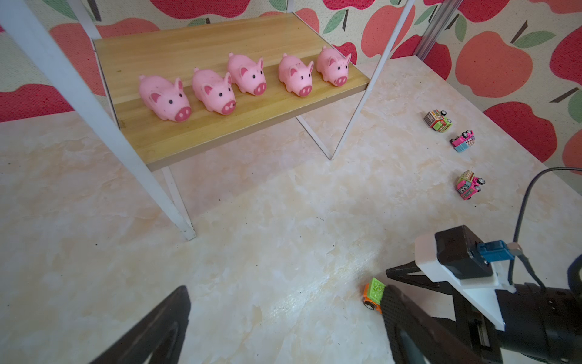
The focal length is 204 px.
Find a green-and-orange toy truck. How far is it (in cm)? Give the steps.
Position in the image: (374, 288)
Endpoints: (371, 309), (376, 279)
Span in pixels = sqrt((376 - 371)^2 + (309 - 279)^2) = 30 px
Actual span: about 4.0 cm
Depth = focal length * actual span / span in pixels = 204 * 4.0 / 30 = 27.2 cm
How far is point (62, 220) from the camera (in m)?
0.287
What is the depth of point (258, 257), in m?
0.298
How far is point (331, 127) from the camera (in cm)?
46.0
